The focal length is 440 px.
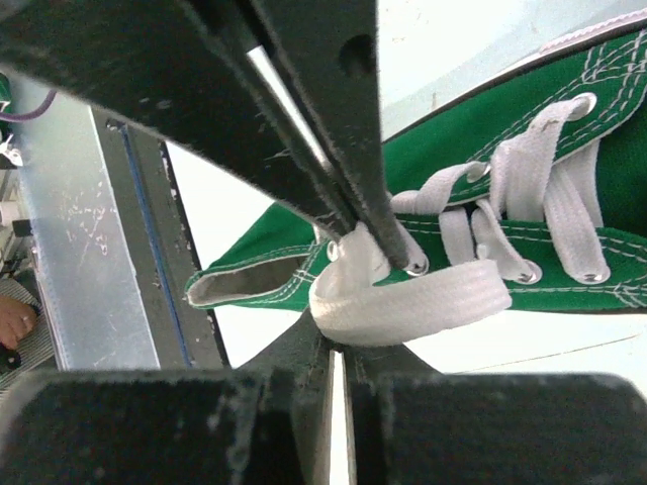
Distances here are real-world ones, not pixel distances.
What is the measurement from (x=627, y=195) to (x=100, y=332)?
602 millimetres

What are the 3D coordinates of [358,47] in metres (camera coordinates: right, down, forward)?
(0.006, -0.034, 0.075)

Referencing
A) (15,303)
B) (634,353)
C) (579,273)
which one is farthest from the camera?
(15,303)

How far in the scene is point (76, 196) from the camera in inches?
21.91

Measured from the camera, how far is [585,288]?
123 mm

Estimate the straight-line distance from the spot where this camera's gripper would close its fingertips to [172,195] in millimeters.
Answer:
275

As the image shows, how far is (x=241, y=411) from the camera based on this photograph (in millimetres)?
33

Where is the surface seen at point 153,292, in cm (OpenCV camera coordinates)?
(-16.6, 4.9, 43.1)

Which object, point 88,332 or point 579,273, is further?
point 88,332

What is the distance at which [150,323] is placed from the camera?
1.471 feet

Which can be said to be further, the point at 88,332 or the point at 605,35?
the point at 88,332

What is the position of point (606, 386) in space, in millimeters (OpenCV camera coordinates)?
(22, 11, 33)

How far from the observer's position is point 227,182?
321 millimetres

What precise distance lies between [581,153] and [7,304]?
956 mm

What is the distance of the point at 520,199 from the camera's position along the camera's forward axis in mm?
124

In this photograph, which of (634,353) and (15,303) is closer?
(634,353)

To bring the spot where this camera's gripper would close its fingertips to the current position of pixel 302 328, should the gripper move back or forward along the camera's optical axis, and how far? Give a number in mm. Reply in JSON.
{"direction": "back", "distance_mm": 45}

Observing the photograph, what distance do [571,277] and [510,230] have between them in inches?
0.84

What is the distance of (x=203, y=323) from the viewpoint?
0.375m

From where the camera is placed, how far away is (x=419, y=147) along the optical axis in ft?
0.540

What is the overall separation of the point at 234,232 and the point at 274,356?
24.4 cm

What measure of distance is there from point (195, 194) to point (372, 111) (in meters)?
0.292

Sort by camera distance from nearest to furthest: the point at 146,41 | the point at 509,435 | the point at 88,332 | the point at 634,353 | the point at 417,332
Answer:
1. the point at 509,435
2. the point at 146,41
3. the point at 417,332
4. the point at 634,353
5. the point at 88,332

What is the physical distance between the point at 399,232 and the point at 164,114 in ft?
0.253

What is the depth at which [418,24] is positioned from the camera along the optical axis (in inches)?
7.66

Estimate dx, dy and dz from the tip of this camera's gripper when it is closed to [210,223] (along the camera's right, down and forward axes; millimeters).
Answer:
(-93, -33, 197)

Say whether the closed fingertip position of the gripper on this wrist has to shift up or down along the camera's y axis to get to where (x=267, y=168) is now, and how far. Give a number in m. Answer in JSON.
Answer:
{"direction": "up", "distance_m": 0.033}
